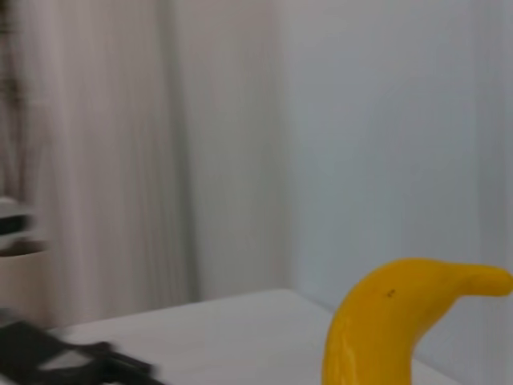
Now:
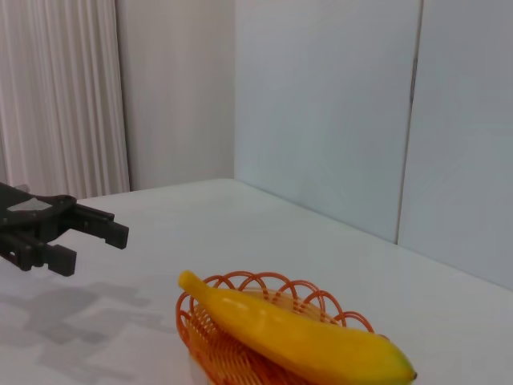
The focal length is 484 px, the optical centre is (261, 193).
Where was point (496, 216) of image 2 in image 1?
out of view
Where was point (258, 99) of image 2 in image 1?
[300, 206]
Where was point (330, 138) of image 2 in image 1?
[379, 255]
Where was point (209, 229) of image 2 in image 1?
[245, 360]
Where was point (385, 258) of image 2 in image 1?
out of view
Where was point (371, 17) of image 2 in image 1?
[417, 132]
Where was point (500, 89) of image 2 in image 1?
out of view
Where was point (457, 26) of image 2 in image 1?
out of view
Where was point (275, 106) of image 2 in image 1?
[317, 215]
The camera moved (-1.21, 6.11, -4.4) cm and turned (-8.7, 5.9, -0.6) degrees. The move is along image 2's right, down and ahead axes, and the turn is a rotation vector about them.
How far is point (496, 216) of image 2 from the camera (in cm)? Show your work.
Match in image 1: out of view, so can't triangulate
Depth by eye ≈ 48.5 cm
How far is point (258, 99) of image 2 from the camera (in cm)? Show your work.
Match in image 1: (300, 206)
Lens distortion: small
Without the rotation = (300, 206) rotated by (8.7, -5.9, 0.6) degrees = (250, 132)
Parallax in y = 132 - 99 = 33 px
Pixels from centre = 132 - 193 = -61 px
Depth = (focal length · move down - pixels from centre · move ahead) / parallax = (484 · 6.11 - (-61) · (-4.4)) / 33 = (2957.24 - 268.4) / 33 = 2688.84 / 33 = 81.5 cm
